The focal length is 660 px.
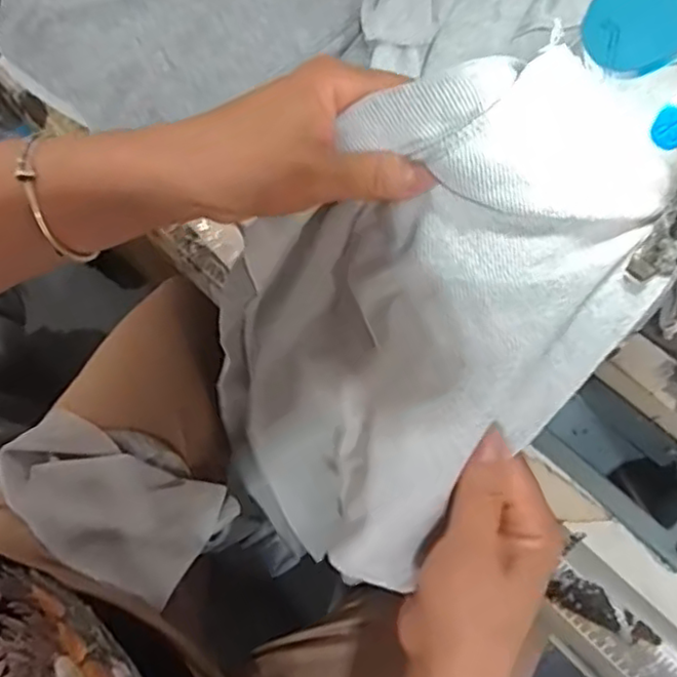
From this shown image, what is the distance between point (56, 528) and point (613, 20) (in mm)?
487

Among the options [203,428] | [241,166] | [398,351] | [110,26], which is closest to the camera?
[241,166]

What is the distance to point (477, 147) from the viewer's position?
280 millimetres

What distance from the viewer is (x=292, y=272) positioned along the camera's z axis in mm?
368

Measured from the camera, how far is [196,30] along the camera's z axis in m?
0.468

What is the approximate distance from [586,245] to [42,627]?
29.2cm

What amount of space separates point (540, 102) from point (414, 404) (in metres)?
0.143

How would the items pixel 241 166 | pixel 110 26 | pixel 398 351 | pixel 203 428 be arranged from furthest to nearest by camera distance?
pixel 203 428 → pixel 110 26 → pixel 398 351 → pixel 241 166

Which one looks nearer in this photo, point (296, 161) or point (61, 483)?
point (296, 161)

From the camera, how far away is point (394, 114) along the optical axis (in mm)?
281

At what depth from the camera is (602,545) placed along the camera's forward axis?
35.4cm

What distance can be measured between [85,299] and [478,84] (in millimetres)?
1171

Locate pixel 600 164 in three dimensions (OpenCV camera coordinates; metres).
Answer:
(0.118, -0.079, 0.291)

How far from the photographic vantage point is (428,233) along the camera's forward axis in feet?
0.979

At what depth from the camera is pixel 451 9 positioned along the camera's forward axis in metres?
0.430

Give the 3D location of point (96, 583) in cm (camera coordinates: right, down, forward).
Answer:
(-17.6, 17.8, 50.1)

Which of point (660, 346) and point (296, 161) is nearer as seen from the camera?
point (296, 161)

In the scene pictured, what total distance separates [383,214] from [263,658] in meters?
0.381

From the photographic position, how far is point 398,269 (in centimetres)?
30.1

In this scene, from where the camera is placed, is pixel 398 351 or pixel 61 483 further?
pixel 61 483

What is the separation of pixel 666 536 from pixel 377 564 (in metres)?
0.161

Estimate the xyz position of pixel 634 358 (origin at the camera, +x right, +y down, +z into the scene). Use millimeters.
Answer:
(160, 10, 350)

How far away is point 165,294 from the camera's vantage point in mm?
627
